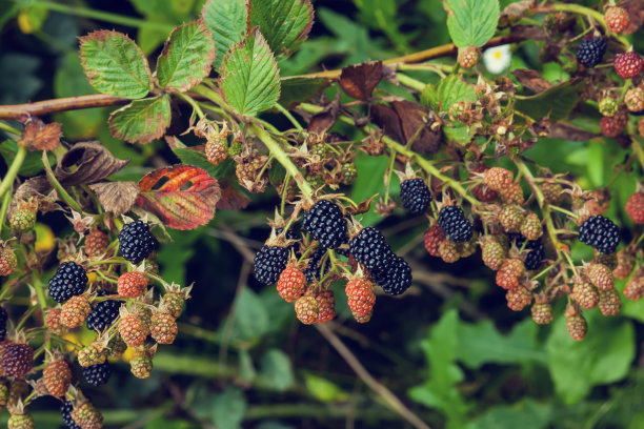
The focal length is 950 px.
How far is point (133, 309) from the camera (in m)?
0.39
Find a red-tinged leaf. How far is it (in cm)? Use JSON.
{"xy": [180, 196], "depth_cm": 43.1}
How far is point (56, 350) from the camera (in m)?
0.42
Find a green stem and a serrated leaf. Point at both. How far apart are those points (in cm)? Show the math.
Green stem: at (282, 159), depth ≈ 40.0 cm
Serrated leaf: at (250, 76), depth ≈ 41.6 cm
Gap across the image ≈ 4.0 cm
Depth gap = 41.6 - 40.0 = 1.6 cm
Straight-line distance = √(gap across the image² + depth gap²) = √(4.0² + 1.6²) = 4.3 cm
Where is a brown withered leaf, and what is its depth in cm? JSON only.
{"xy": [87, 164], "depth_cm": 42.4}
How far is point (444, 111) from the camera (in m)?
0.44
